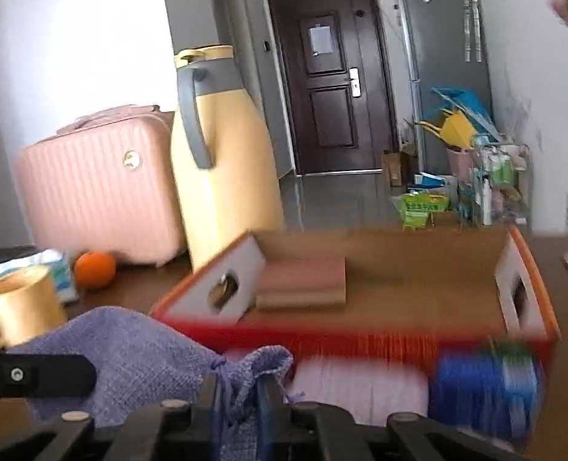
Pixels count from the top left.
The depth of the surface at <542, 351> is 27 cm.
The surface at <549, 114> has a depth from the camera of 151 cm.
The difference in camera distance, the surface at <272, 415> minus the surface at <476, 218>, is -206 cm.
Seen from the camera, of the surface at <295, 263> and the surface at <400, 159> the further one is the surface at <400, 159>.
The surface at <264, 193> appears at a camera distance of 59 cm.
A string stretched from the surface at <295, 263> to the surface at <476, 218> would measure 188 cm.
